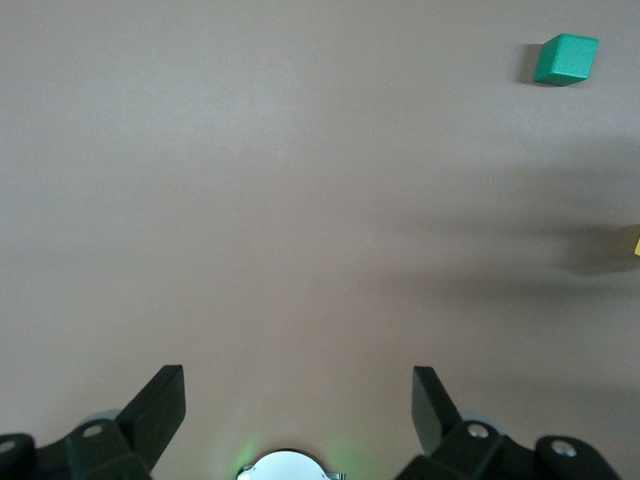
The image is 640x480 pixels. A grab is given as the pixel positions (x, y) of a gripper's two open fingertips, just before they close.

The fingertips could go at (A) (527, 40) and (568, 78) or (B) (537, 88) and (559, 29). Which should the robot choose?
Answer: B

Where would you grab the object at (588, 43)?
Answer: [[542, 39], [576, 86]]

